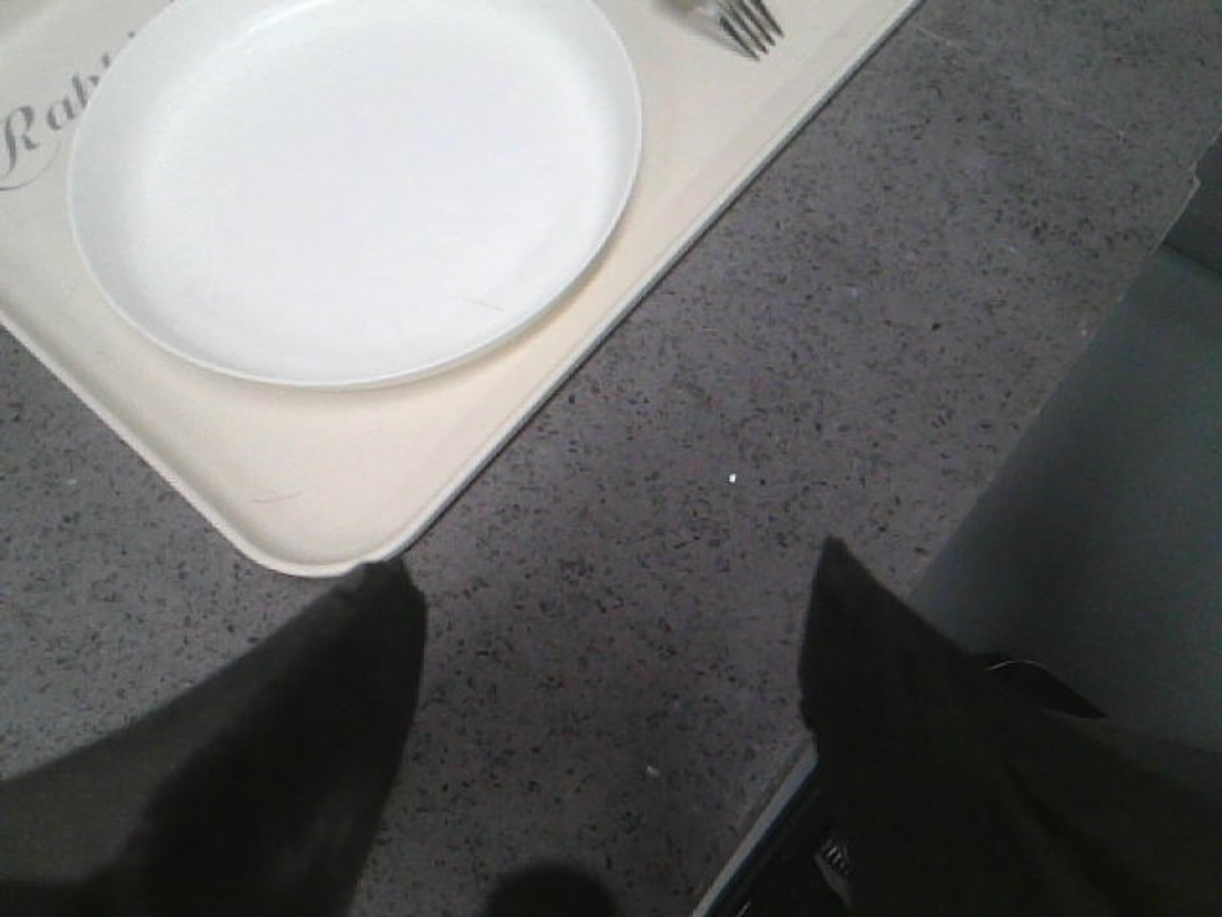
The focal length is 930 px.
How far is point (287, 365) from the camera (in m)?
0.286
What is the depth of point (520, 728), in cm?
24.7
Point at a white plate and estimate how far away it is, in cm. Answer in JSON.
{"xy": [329, 191], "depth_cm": 31.6}
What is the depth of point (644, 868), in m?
0.232
